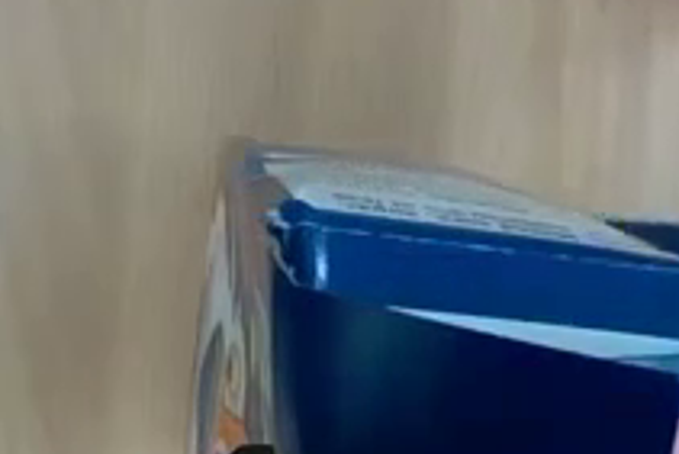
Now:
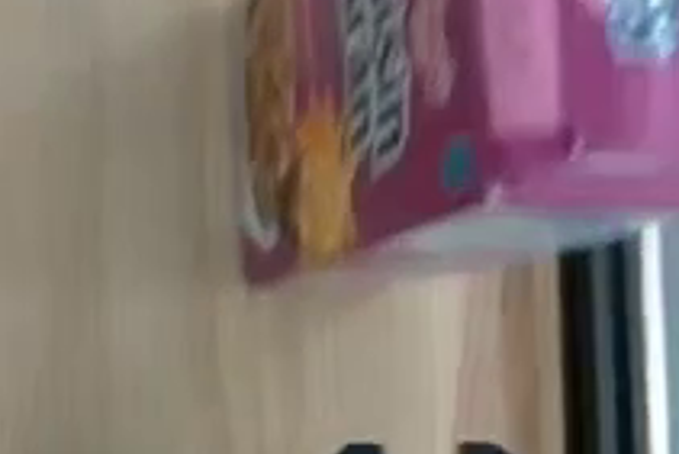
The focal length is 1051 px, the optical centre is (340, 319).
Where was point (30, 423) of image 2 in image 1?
[362, 92]
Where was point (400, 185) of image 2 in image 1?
out of view
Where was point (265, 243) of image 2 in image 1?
out of view
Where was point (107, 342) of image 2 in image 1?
[450, 18]
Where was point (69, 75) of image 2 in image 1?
out of view
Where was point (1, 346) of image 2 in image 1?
[342, 3]
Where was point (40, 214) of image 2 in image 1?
out of view
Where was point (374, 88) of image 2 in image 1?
out of view
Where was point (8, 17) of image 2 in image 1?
out of view
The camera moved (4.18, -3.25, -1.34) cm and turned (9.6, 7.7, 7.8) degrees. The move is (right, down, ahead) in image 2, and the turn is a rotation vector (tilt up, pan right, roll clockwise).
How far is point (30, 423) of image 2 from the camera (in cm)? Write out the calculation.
In image 1: (362, 92)
Lens distortion: small
Without the rotation = (362, 92) rotated by (-9.6, -7.7, -7.8) degrees = (203, 279)
Shift in x = 203 - 30 = 173 px
Pixels from centre = 203 - 340 = -137 px
Depth = (focal length * move right - pixels from centre * move ahead) / shift = (1051 * 4.18 - (-137) * (-1.34)) / 173 = (4393.18 - 183.58) / 173 = 4209.6 / 173 = 24.3 cm
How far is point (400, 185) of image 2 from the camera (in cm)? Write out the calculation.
In image 1: out of view, so can't triangulate
Estimated depth ~ 17.6 cm
